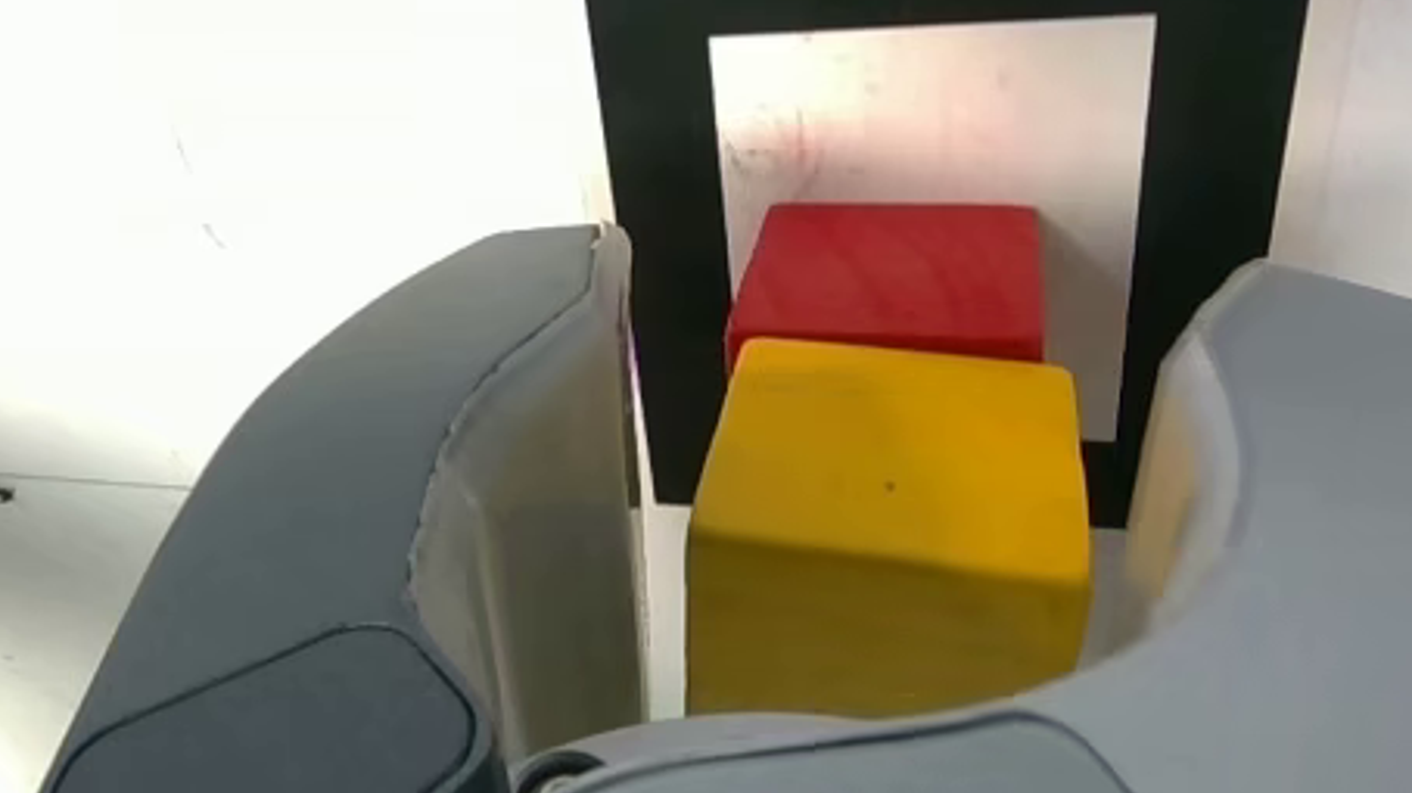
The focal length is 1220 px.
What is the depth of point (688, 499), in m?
0.226
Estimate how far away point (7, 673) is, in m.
0.315
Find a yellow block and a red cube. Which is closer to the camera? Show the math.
Yellow block: at (943, 573), depth ≈ 11.7 cm
Red cube: at (937, 278), depth ≈ 16.5 cm
Depths: 11.7 < 16.5
Answer: yellow block
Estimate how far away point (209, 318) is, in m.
0.232
